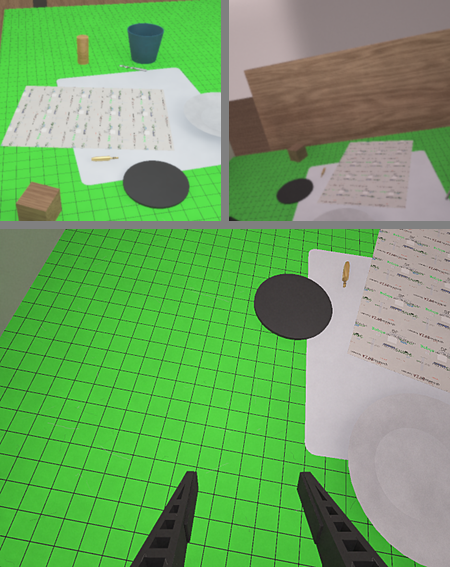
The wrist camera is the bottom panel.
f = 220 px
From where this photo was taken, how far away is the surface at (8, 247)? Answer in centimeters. About 23.4 cm.
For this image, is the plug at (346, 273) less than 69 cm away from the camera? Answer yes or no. Yes.
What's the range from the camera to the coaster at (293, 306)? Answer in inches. Estimated at 10.7 in.
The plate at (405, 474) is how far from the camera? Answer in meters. It's about 0.214 m away.
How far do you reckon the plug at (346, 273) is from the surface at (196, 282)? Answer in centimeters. It's about 20.1 cm.
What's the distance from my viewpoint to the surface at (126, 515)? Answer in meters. The camera is 0.194 m from the surface at (126, 515).
